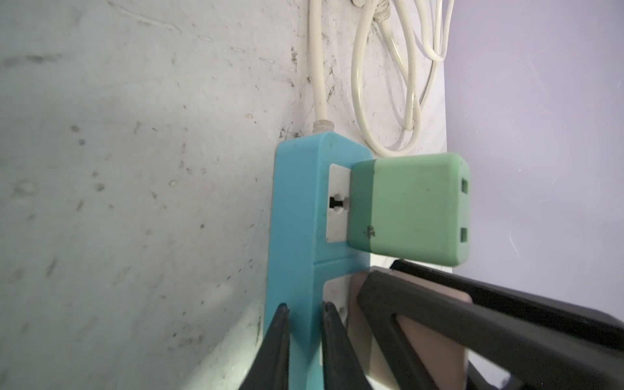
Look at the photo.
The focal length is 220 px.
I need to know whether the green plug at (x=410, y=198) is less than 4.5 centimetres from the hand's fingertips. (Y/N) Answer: N.
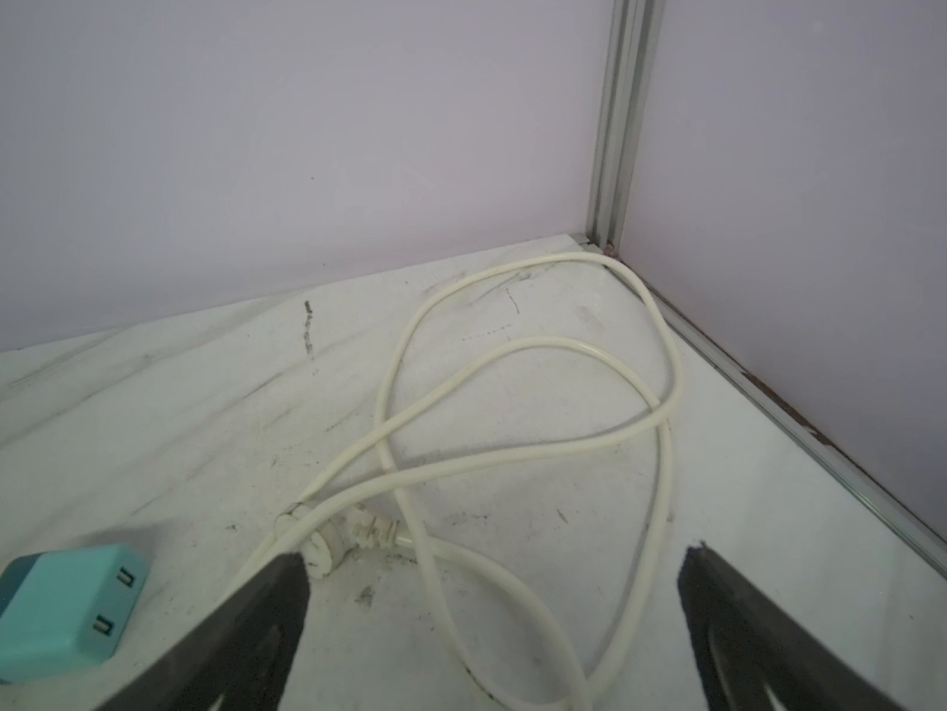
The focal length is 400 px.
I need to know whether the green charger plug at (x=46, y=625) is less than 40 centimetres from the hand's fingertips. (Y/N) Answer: Y.
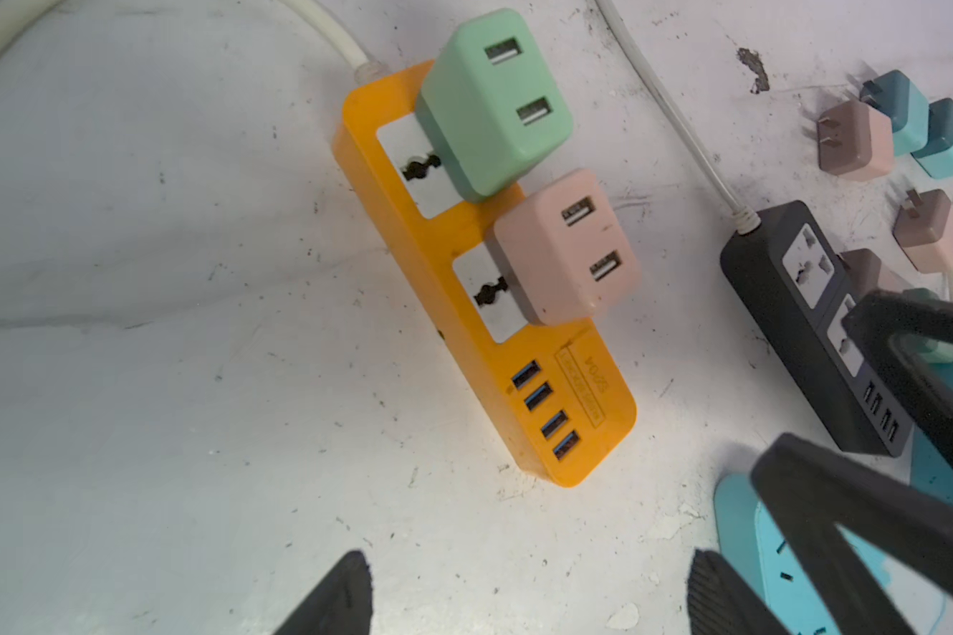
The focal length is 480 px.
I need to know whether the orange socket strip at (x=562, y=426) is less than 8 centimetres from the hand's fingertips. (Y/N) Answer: N.
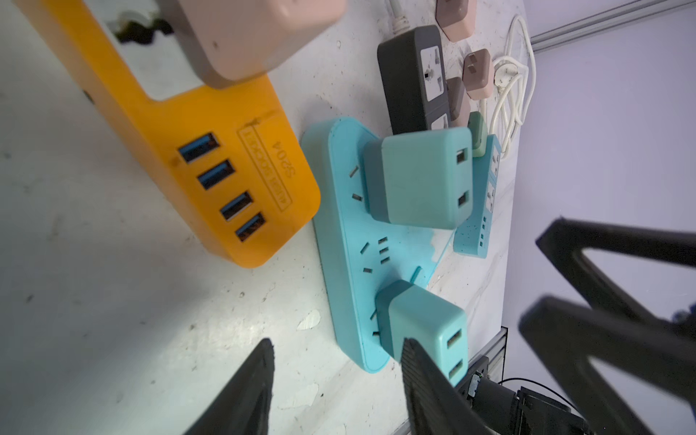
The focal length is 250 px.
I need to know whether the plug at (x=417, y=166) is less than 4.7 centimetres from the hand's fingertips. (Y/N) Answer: N.
